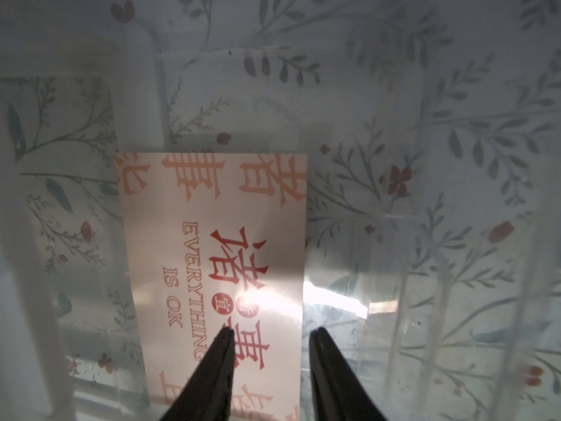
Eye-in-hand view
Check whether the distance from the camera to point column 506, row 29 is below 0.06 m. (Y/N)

N

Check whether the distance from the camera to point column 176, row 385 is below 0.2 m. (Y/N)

Y

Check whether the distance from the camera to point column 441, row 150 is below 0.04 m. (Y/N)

N

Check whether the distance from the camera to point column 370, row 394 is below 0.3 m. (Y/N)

Y

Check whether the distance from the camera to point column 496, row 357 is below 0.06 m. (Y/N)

N

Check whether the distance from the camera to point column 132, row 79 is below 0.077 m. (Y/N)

N

